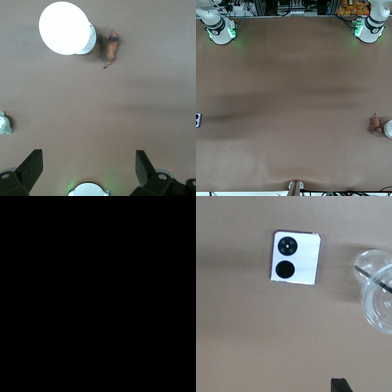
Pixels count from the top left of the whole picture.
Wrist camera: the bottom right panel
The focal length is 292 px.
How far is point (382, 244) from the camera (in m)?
0.470
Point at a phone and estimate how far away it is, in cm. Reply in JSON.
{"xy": [295, 257], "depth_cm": 48.6}
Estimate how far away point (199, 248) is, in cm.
49.9
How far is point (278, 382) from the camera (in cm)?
57.2
